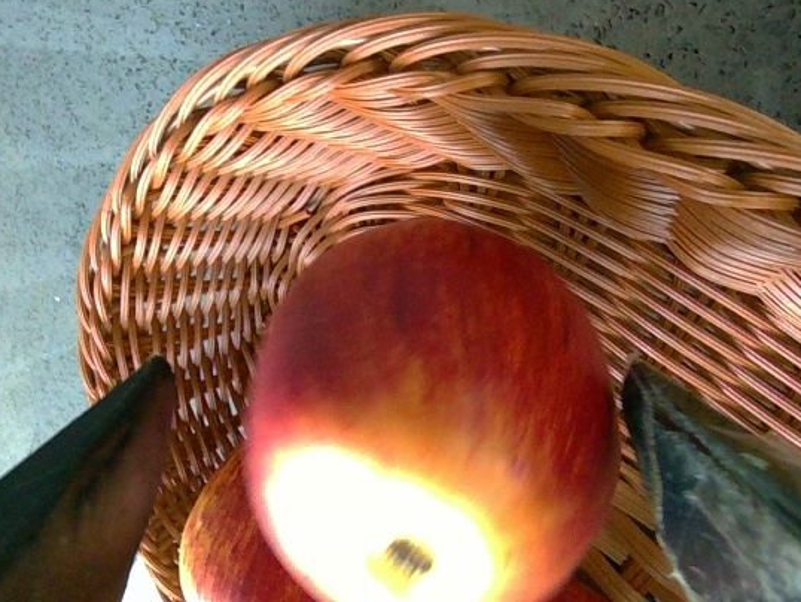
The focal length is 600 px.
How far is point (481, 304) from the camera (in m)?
0.096
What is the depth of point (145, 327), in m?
0.210
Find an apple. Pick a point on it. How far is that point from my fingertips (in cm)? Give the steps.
Where the fingertips would meet: at (390, 378), depth ~ 10.2 cm
Apple: at (433, 452), depth ~ 8.5 cm
Ahead = object depth - fingertip depth = 8.5 - 10.2 = -1.7 cm
Right of the fingertips ~ 0.5 cm
Down from the fingertips ~ 0.7 cm
Distance = sqrt(ahead**2 + right**2 + down**2) = sqrt((-1.7)**2 + 0.5**2 + 0.7**2) = 1.9 cm
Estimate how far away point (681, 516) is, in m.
0.085
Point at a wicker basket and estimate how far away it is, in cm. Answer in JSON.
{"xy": [361, 154], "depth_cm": 18.2}
